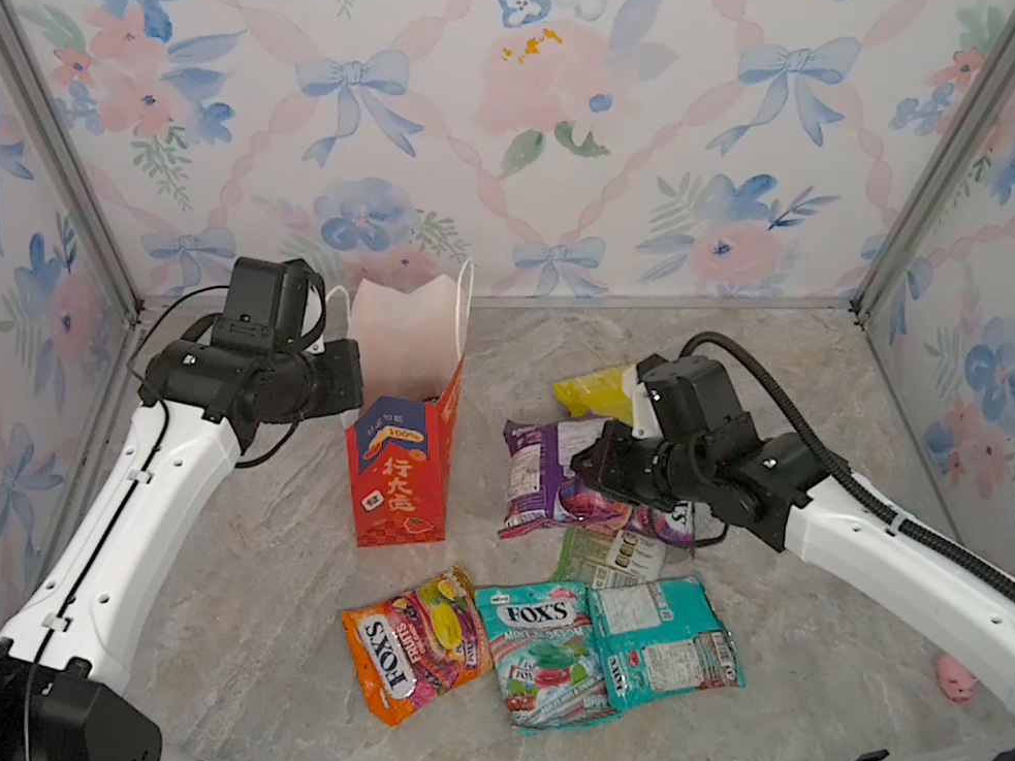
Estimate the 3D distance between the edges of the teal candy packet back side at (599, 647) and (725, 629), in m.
0.146
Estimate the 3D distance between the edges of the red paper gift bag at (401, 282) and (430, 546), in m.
0.329
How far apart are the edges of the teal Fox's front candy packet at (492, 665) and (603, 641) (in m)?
0.131
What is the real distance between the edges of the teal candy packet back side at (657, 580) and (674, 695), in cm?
12.6
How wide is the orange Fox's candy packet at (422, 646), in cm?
15.2
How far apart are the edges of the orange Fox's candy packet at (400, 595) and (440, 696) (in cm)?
11.6
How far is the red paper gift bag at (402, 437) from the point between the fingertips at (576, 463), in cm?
18.9
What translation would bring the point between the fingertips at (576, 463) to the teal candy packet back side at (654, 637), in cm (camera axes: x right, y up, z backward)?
9.2, -19.9, -3.5
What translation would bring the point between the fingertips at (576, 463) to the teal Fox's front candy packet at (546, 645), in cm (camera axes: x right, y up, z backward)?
-2.9, -20.6, -2.9
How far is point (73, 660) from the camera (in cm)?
41.6
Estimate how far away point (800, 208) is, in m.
1.135
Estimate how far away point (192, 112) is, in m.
1.014
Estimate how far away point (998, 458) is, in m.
0.973
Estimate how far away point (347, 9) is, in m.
0.922
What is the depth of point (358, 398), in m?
0.701
